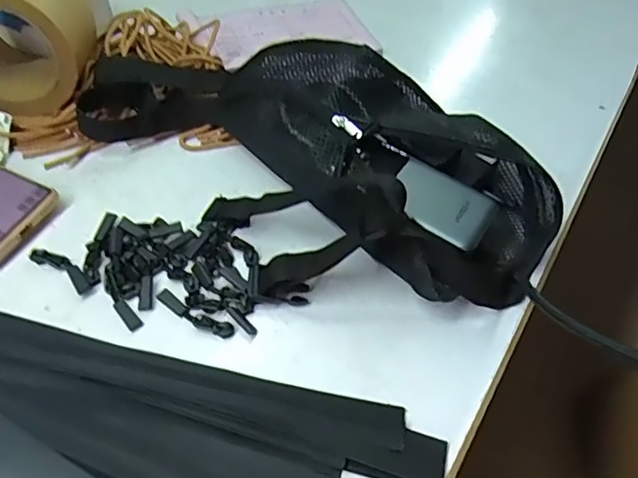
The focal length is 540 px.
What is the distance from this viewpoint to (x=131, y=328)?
0.35 metres

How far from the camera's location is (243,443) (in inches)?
11.88

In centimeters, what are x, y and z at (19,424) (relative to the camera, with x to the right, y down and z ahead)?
(-16.2, 10.1, 29.4)

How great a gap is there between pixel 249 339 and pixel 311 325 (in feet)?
0.14

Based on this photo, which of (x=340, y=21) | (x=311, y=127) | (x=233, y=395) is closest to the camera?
(x=233, y=395)

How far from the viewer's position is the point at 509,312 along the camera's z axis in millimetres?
383

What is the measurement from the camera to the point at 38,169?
1.419 feet

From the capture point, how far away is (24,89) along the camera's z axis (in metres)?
0.45

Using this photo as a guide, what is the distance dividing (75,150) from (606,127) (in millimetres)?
1042

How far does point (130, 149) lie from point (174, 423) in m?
0.24

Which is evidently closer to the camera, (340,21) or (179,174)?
(179,174)

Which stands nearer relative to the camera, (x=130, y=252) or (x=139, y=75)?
(x=130, y=252)

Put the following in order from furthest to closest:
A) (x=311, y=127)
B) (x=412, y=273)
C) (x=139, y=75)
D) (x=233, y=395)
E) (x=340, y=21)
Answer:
(x=340, y=21) → (x=139, y=75) → (x=311, y=127) → (x=412, y=273) → (x=233, y=395)

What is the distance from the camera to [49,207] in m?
0.40

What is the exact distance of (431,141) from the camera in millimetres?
398

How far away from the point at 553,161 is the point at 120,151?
1064 mm

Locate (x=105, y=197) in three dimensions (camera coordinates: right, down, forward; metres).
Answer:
(-0.166, -0.033, 0.421)

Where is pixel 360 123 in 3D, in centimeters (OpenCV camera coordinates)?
(3.1, -8.6, 40.2)

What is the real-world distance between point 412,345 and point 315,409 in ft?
0.27

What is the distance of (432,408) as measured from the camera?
1.114ft

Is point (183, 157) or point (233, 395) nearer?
point (233, 395)

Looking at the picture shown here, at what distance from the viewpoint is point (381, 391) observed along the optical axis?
34.5 cm
